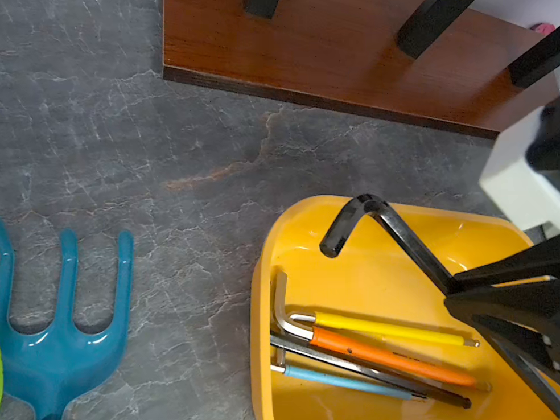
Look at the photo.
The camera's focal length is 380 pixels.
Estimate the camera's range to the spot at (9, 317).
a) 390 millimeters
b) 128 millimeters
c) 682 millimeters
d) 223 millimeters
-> d
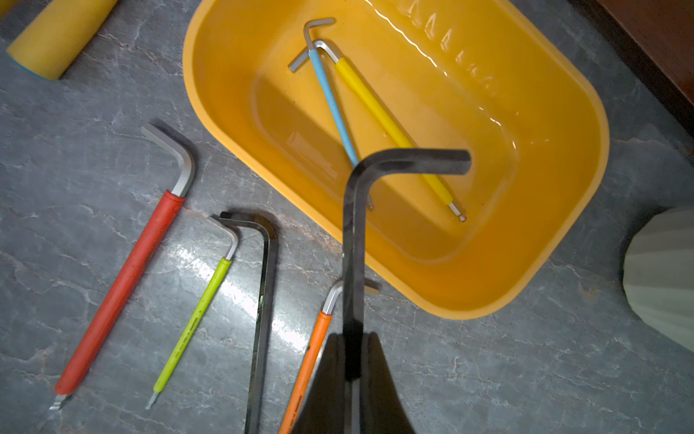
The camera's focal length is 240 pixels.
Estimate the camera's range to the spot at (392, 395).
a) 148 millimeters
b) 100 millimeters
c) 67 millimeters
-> c
